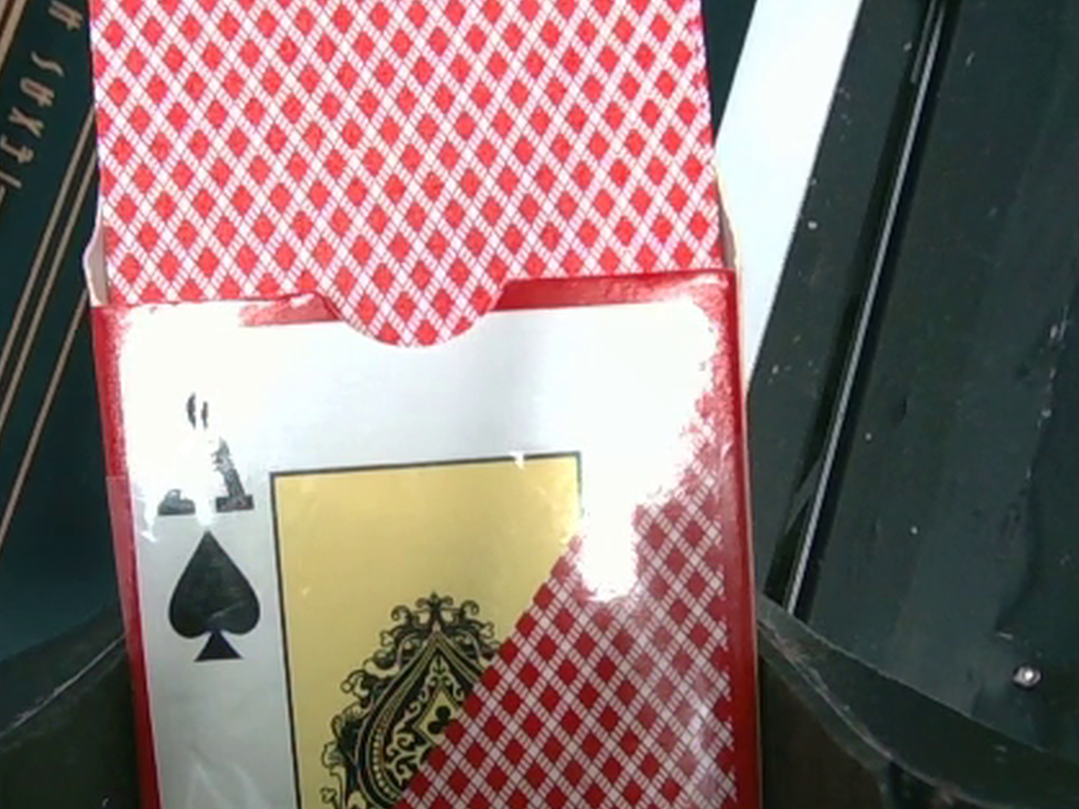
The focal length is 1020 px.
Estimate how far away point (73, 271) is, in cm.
34.3
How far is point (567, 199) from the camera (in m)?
0.103
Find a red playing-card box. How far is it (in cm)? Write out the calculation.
Pixel: (418, 325)
Opposite edges: (111, 463), (739, 440)
Span in the image = √((739 − 111)² + (463 − 440)²) = 628 px
True span ≈ 6.3 cm
Depth = focal length × true span ÷ span in the image = 1020 × 6.3 ÷ 628 = 10.2 cm
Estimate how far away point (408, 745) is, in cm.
10.0
